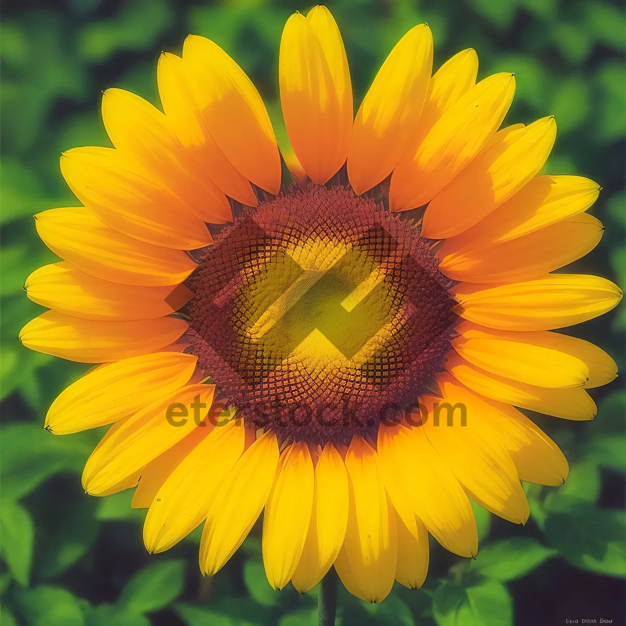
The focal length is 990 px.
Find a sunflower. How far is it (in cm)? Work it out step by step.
Pixel: (322, 309)
Edge pixels: (33, 273), (611, 361)
Apparent span = √((611 - 33)² + (361 - 273)²) = 585 px
Actual span ≈ 15.7 cm
Depth = focal length × actual span / apparent span = 990 × 15.7 / 585 = 26.6 cm
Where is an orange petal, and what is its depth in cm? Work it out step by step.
Pixel: (390, 110)
Edge pixels: (357, 193), (425, 24)
Apparent span = √((425 - 357)² + (193 - 24)²) = 182 px
Actual span ≈ 4.8 cm
Depth = focal length × actual span / apparent span = 990 × 4.8 / 182 = 26.1 cm
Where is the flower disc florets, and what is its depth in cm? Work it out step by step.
Pixel: (321, 315)
Edge pixels: (190, 311), (454, 316)
Apparent span = √((454 - 190)² + (316 - 311)²) = 264 px
Actual span ≈ 7.5 cm
Depth = focal length × actual span / apparent span = 990 × 7.5 / 264 = 28.1 cm
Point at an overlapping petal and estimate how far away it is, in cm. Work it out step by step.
Pixel: (316, 93)
Edge pixels: (310, 11), (322, 182)
Apparent span = √((322 - 310)² + (182 - 11)²) = 171 px
Actual span ≈ 4.6 cm
Depth = focal length × actual span / apparent span = 990 × 4.6 / 171 = 26.6 cm
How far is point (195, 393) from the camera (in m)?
0.278
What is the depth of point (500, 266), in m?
0.265
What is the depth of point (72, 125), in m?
0.297
